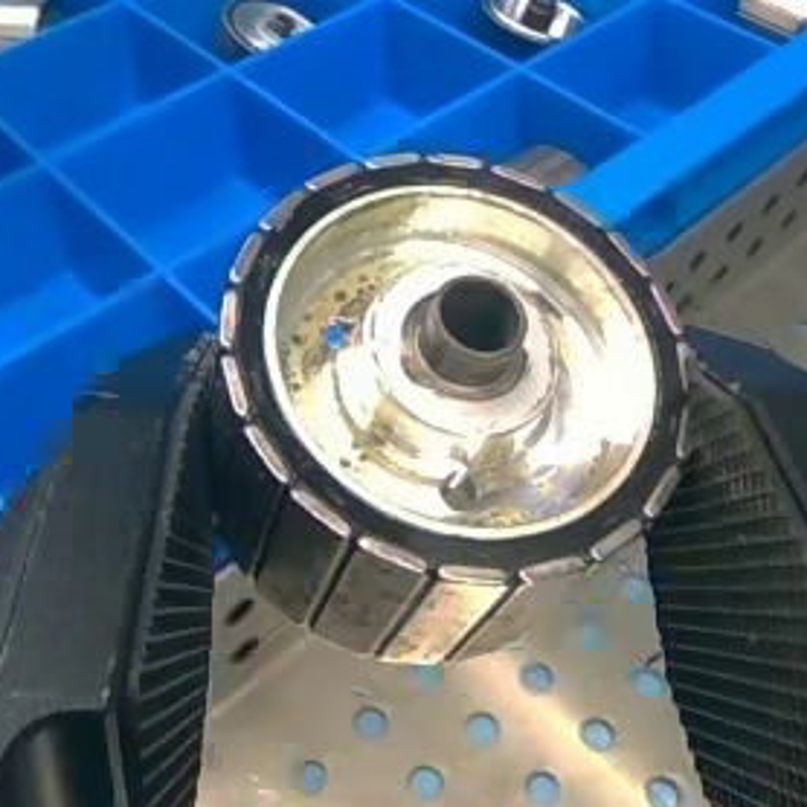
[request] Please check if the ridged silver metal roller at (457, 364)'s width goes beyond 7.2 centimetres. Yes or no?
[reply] No.
